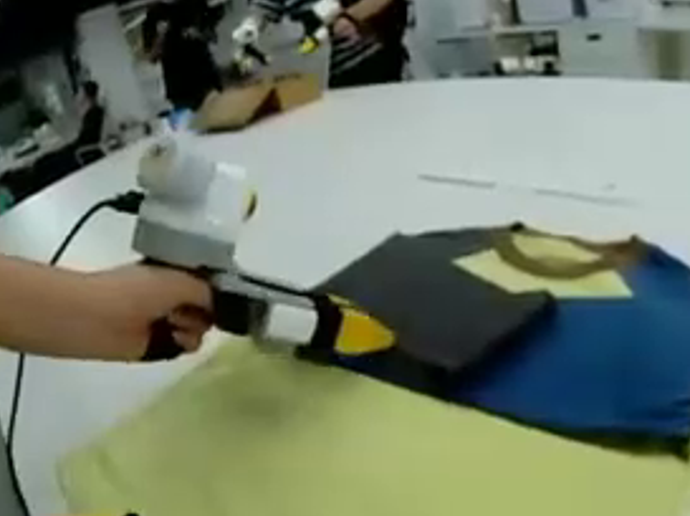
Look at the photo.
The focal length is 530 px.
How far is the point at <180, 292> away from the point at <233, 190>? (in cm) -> 6.8 cm.
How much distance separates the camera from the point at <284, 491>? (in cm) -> 28.3 cm.
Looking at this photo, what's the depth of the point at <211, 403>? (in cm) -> 37.3 cm.
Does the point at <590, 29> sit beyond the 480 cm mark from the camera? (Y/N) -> N.
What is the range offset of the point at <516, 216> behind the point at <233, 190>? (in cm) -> 19.1 cm.
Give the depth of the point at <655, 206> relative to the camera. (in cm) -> 44.2 cm.
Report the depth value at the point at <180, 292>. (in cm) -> 30.5 cm.
